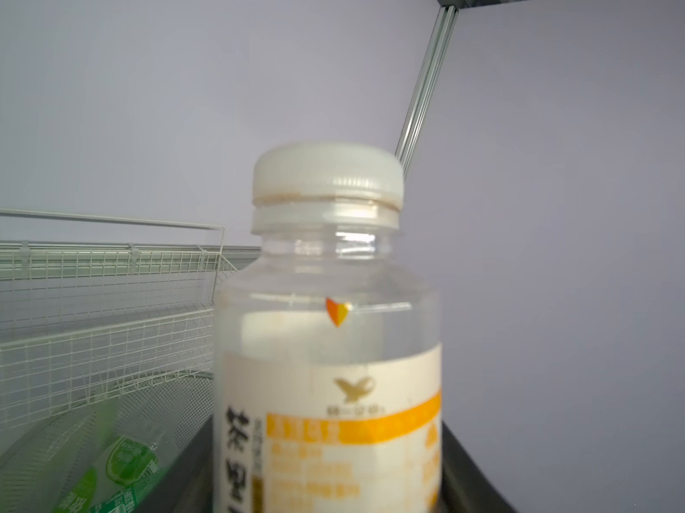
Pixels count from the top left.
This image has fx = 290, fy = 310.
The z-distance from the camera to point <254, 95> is 42.4cm.
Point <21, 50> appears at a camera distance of 25.3cm.
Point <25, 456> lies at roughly 23.6cm from the camera.
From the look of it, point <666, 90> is 46.5cm from the camera.
